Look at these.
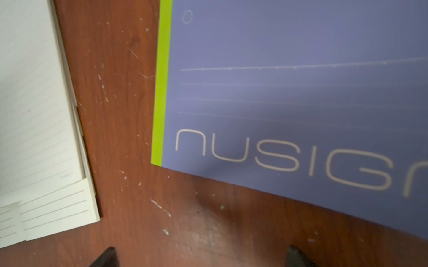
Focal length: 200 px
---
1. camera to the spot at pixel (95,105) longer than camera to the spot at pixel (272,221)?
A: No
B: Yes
B
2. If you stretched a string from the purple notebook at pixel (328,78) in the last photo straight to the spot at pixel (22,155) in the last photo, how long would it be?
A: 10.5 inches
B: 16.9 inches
A
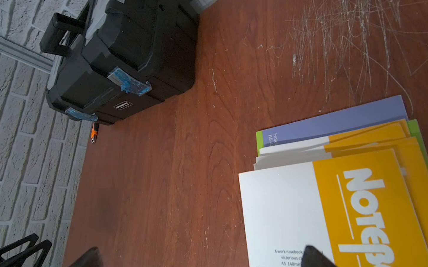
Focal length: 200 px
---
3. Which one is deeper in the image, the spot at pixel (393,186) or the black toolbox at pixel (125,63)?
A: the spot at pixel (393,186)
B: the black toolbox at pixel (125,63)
B
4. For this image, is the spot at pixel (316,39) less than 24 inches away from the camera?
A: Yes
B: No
A
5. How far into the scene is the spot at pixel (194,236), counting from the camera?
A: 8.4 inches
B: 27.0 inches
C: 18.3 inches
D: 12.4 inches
D
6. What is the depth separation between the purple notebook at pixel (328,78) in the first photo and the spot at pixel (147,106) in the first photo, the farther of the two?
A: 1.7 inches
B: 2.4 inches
A
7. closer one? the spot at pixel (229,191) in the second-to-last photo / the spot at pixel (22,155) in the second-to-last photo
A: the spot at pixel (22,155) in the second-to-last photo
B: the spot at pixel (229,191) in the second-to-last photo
B
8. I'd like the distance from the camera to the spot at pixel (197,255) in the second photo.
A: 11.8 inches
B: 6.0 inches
A
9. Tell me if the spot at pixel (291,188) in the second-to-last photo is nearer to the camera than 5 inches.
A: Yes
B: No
A
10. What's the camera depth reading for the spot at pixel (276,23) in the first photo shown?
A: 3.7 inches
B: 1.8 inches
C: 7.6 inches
A
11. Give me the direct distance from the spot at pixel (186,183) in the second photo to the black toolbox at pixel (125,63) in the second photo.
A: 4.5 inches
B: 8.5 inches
B
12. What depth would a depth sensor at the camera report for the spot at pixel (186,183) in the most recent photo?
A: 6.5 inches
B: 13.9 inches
B
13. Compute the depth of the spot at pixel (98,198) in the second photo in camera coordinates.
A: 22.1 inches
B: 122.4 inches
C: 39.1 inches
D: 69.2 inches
A
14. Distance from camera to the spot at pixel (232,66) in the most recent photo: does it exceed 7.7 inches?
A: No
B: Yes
B
